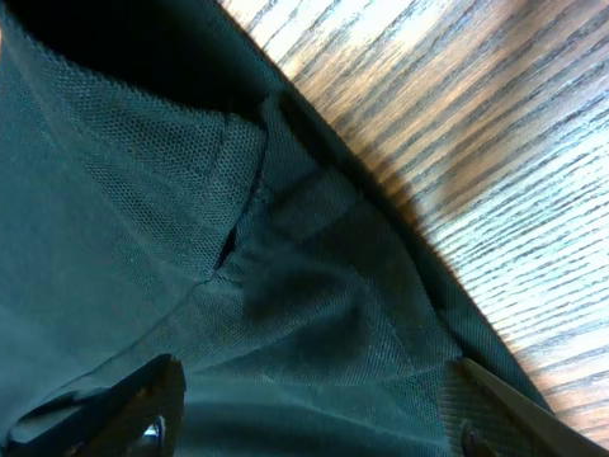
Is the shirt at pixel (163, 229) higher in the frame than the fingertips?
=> yes
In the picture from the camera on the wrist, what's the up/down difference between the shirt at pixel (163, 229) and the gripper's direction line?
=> up 2.0 centimeters
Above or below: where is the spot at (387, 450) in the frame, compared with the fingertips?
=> below
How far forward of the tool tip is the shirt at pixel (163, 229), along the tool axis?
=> approx. 3.8 centimeters
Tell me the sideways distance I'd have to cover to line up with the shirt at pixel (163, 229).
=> left 4.4 centimeters
